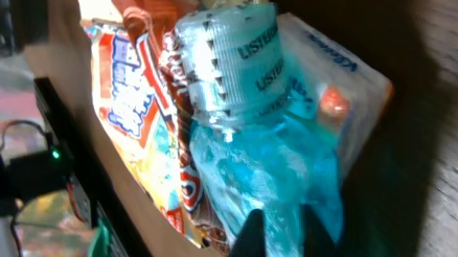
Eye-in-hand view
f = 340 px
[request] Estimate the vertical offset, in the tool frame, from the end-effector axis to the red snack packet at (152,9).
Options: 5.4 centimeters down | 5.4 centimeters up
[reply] 5.4 centimeters up
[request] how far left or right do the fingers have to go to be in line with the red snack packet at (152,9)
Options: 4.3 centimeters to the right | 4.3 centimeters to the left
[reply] 4.3 centimeters to the left
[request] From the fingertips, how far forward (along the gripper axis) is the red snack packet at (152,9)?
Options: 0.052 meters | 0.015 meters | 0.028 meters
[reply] 0.052 meters
